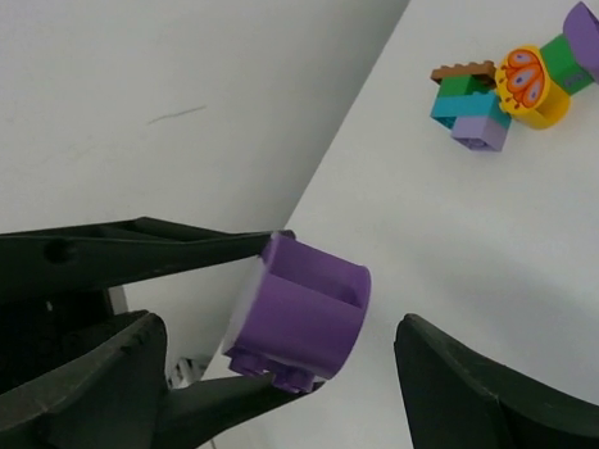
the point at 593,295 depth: 34 centimetres
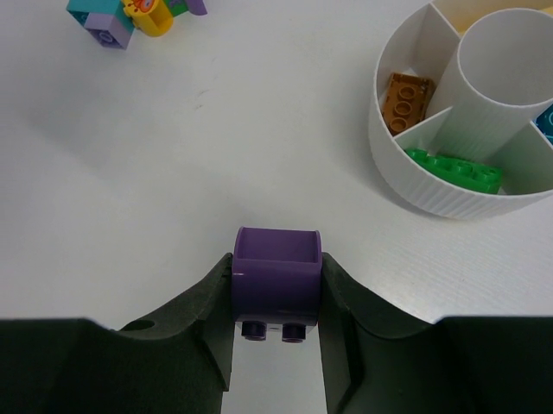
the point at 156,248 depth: 32 centimetres
